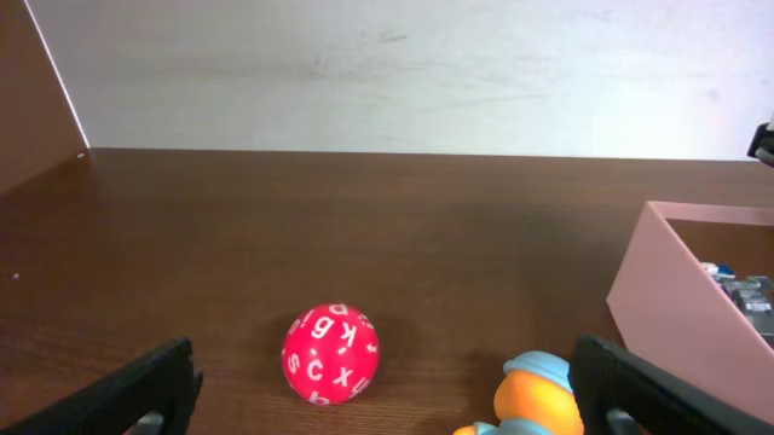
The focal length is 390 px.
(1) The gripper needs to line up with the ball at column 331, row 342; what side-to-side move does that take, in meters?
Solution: left 0.034 meters
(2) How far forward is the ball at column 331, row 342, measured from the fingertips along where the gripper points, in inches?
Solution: 4.4 inches
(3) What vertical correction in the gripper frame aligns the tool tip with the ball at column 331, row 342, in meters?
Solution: down 0.101 meters
